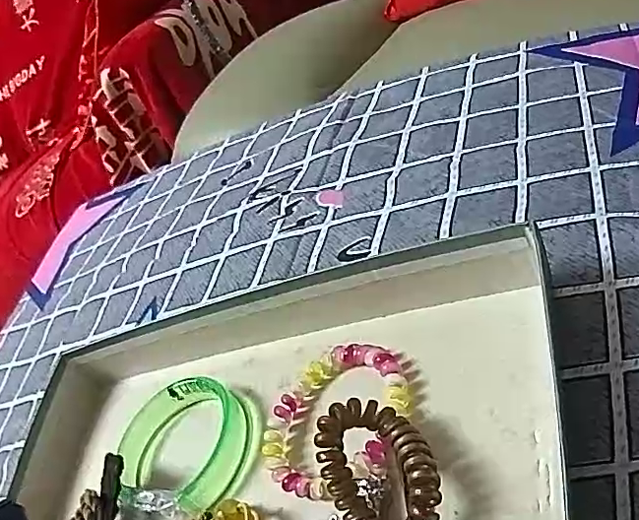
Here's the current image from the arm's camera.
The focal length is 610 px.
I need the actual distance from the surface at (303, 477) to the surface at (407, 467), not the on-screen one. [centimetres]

Roughly 5.1 centimetres.

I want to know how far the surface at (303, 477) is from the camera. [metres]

Roughly 0.227 metres.

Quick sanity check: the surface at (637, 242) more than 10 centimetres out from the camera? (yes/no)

Yes.

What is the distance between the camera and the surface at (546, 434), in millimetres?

Roughly 197 millimetres.

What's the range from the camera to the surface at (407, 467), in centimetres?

Roughly 19.4 centimetres.

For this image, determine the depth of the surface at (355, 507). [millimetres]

Roughly 196 millimetres.

